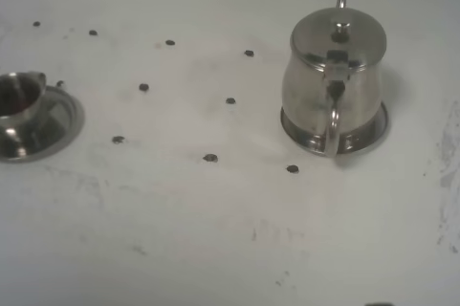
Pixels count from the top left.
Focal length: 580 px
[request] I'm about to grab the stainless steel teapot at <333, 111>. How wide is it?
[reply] 7.3cm.
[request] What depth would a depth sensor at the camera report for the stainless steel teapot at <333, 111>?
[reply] 45.0cm.
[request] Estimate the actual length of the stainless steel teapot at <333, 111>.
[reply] 11.5cm.
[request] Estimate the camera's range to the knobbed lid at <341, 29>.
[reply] 44.0cm.
